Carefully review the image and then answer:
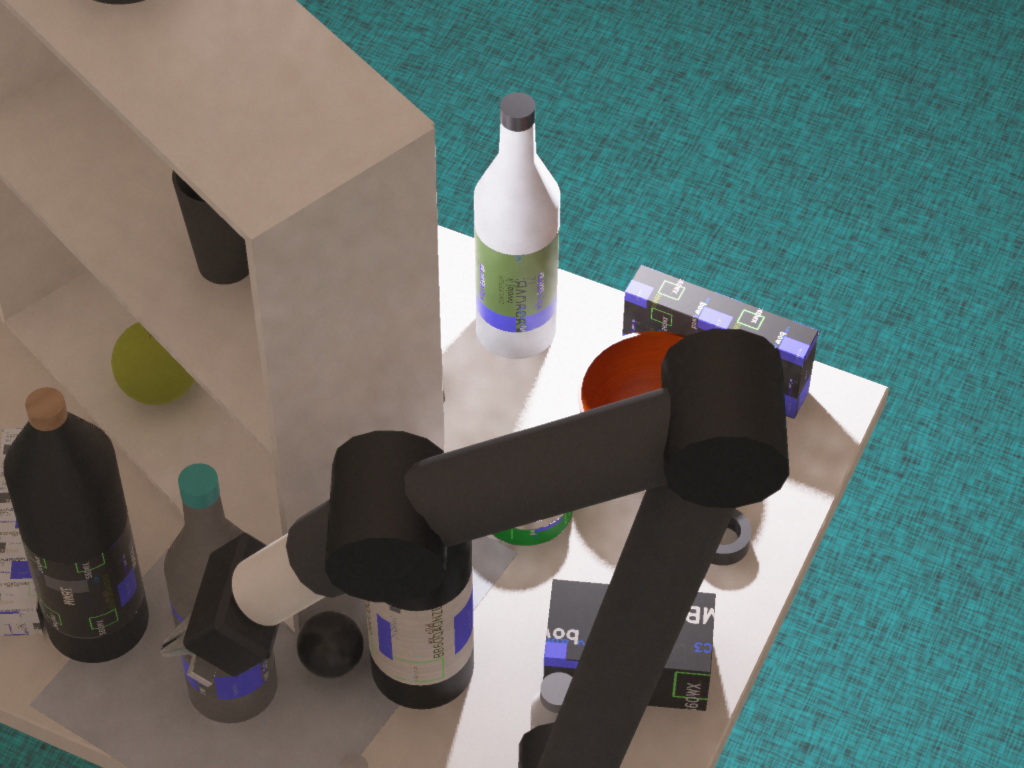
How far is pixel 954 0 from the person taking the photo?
381.8 centimetres

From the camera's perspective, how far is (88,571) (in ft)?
6.589

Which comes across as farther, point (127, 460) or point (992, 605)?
point (992, 605)

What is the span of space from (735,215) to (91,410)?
58.50 inches

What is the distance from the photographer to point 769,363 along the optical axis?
1.502 meters

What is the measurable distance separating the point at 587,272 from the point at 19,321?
1290mm

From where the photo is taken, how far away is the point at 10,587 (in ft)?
6.957

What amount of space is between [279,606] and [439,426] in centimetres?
45.1

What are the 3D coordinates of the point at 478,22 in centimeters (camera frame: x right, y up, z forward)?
(-5.1, 55.0, 378.6)

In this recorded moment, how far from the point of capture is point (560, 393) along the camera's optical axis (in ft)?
7.527

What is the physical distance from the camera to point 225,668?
166.1 centimetres

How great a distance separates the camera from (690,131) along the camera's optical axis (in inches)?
143.73

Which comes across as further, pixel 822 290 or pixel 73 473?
pixel 822 290

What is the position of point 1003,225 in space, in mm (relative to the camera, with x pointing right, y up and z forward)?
(700, 226, 3542)

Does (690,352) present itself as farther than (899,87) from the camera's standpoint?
No

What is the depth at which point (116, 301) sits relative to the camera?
2.347 metres

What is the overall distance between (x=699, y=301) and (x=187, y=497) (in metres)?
0.584
